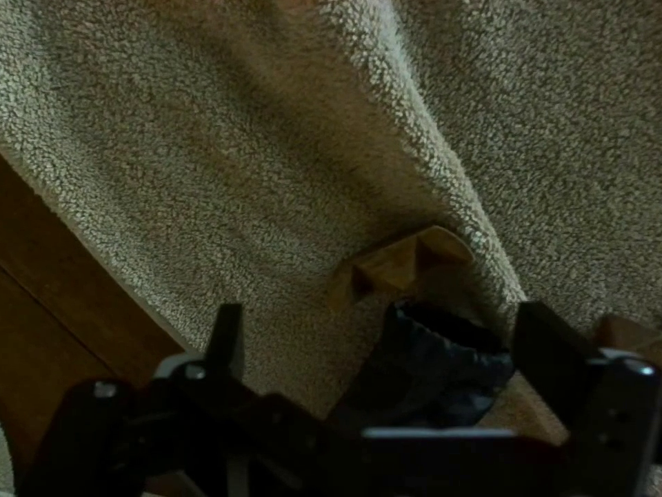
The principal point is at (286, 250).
Give the position of the dark pouch in the camera frame (x right, y down, z forward), in millimeters.
Answer:
(65, 60, 243)
